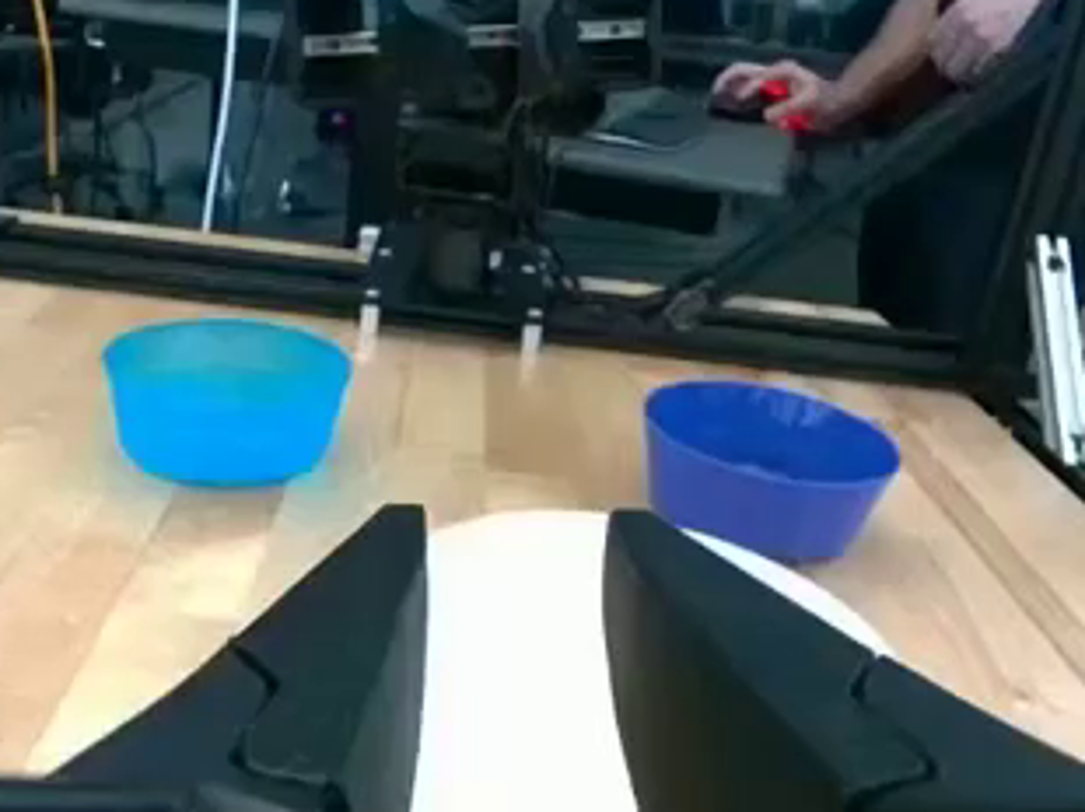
The physical width of the blue bowl at pixel (229, 386) comes out to 10 cm.
From where the picture was taken, the blue bowl at pixel (229, 386) is about 52 cm away.
